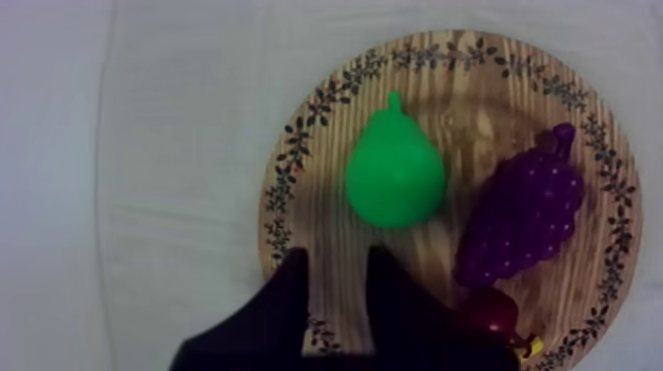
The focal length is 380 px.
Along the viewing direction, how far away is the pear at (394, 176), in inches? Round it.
10

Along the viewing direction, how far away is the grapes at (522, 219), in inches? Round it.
9

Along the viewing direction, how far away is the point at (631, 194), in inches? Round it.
9

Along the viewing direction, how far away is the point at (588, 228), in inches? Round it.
10

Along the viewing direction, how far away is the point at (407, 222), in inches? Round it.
10

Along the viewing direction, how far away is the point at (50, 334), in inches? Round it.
13

